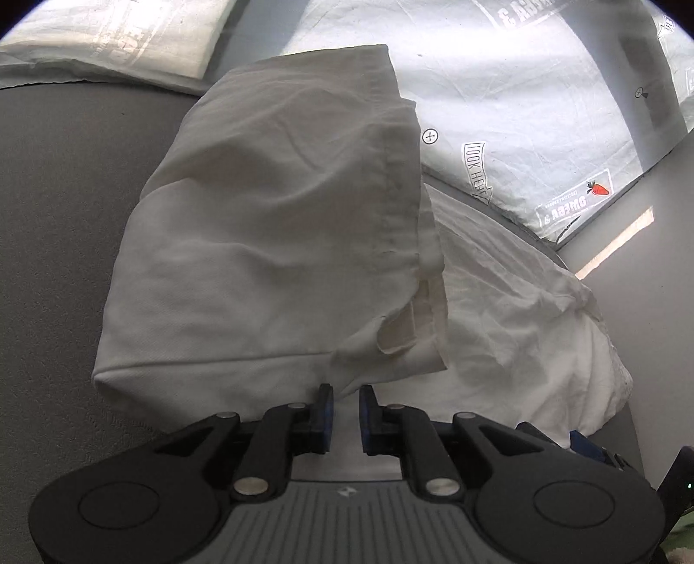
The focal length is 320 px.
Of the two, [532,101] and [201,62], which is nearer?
[201,62]

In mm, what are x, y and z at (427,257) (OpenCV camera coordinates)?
(37, -26, 142)

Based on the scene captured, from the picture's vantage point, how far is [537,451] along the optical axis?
6.9 cm

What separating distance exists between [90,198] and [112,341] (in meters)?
0.143

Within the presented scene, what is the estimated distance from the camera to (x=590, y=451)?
0.807 feet

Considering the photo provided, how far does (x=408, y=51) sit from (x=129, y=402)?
43.4 centimetres

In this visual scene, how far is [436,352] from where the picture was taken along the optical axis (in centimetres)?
14.2

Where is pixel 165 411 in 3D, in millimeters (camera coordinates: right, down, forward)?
(-62, 33, 96)

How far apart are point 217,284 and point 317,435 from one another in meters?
0.063

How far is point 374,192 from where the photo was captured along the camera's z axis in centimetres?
13.6

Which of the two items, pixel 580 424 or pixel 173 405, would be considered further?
pixel 580 424

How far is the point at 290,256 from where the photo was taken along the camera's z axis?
0.129 metres

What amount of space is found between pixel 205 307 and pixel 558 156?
67.0cm

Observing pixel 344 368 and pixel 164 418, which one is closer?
pixel 164 418

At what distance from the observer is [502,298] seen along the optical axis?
1.031 feet

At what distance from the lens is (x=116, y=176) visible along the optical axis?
17.7 cm

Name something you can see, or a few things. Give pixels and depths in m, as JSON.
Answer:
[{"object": "stitched hem", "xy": [404, 208], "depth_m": 0.140}]

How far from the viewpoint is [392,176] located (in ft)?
0.452
